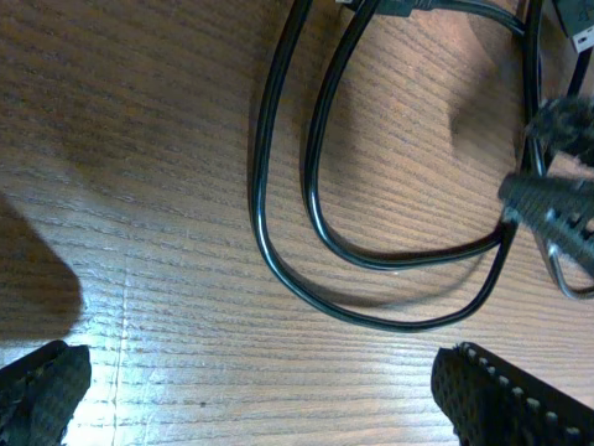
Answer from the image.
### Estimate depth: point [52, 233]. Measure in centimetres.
about 9.1 centimetres

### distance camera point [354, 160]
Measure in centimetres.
about 13.6 centimetres

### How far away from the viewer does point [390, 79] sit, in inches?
about 5.3 inches

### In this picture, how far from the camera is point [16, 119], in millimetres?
about 81 millimetres

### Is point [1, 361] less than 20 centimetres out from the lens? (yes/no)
yes

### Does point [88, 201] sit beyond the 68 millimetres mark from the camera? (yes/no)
yes

